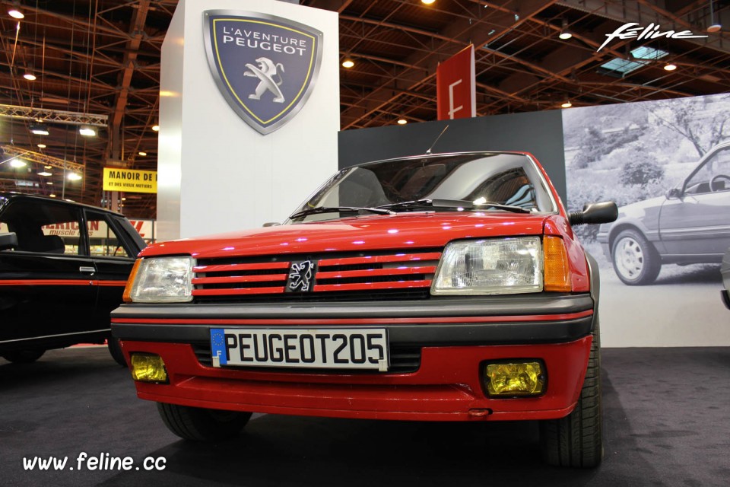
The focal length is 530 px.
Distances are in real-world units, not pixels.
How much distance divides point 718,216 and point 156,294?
197 inches

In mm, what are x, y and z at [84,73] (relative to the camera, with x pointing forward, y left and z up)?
(13953, 7446, 4516)

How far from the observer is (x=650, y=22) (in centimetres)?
1110

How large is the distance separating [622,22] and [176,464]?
12279 millimetres

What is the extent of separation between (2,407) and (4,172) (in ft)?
63.4

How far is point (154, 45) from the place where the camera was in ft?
39.1

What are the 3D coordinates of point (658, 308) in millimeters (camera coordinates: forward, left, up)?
(4957, -2775, -614)

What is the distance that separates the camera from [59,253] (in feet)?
11.6

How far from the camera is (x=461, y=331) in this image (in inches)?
51.7

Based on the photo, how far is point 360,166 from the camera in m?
2.72

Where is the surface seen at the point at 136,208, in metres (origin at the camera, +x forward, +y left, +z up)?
(34.25, 14.91, 2.26)

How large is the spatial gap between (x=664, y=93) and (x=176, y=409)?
59.9 ft

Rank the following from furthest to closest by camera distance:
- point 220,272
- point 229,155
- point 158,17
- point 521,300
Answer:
point 158,17 → point 229,155 → point 220,272 → point 521,300

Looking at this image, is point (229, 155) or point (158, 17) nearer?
point (229, 155)

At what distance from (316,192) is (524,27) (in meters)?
10.7

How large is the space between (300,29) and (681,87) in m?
15.0

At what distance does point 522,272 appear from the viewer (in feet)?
4.53

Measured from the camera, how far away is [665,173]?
502 cm

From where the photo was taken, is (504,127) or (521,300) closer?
(521,300)

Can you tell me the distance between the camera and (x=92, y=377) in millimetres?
3779

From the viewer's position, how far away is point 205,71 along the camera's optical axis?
16.2 feet

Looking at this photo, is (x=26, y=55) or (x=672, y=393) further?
(x=26, y=55)

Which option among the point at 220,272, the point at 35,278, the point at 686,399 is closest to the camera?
the point at 220,272
